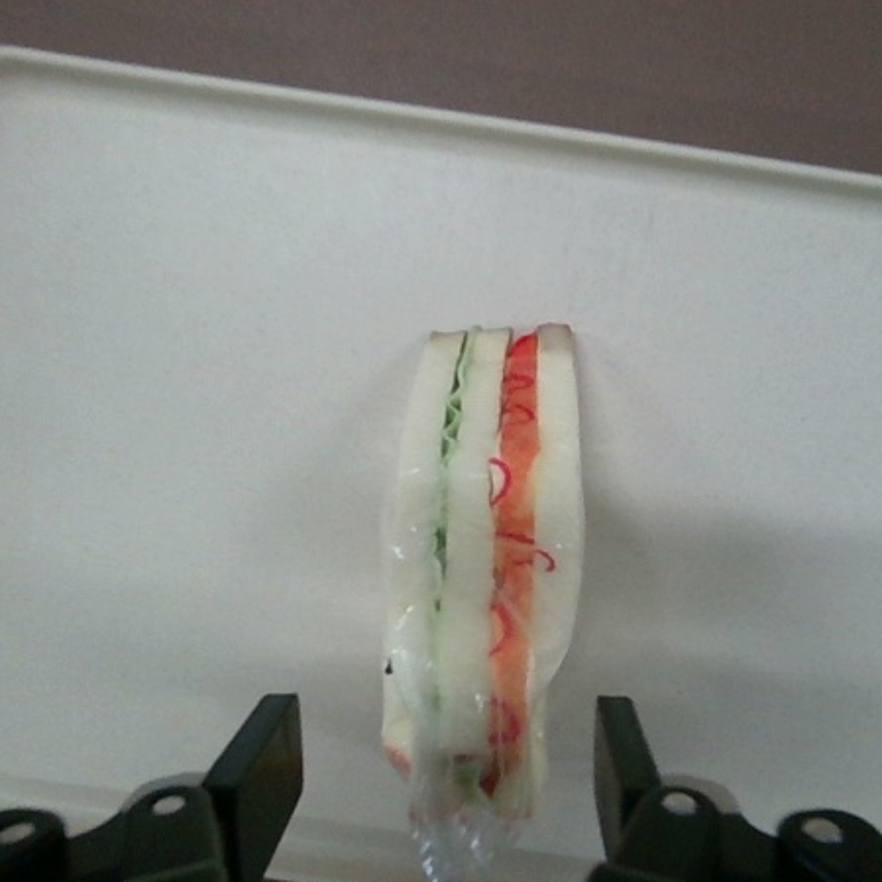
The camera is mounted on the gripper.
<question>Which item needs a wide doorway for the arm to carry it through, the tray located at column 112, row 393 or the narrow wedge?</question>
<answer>the tray</answer>
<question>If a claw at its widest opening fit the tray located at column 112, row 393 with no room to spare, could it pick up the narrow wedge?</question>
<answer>yes</answer>
